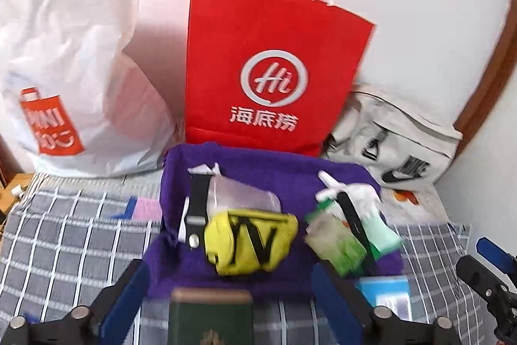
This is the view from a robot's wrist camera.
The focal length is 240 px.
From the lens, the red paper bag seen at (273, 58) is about 25.7 cm away.
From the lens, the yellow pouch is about 27.4 cm away.
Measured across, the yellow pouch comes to 7.5 cm.
